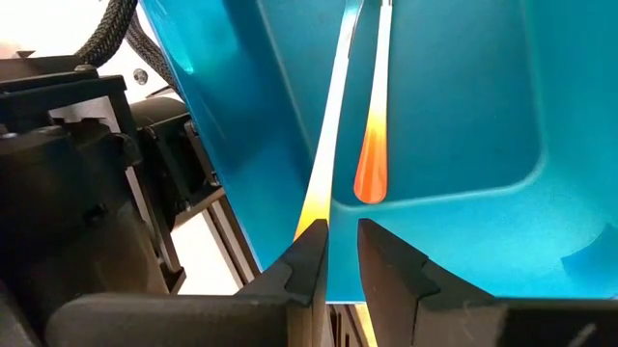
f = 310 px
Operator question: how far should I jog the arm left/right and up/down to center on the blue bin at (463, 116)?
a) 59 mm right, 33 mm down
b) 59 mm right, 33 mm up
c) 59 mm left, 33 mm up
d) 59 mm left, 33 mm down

b)

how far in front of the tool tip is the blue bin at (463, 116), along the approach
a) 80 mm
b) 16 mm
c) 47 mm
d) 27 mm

c)

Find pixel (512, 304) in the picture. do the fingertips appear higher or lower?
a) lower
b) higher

b)

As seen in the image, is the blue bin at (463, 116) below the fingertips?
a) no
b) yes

a)

